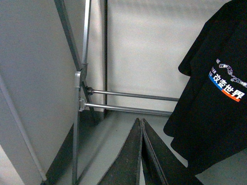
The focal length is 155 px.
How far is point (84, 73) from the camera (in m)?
0.990
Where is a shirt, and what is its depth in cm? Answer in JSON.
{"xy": [216, 89], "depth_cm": 58.7}
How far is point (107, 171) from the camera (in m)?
0.061
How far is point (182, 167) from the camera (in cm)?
6.4
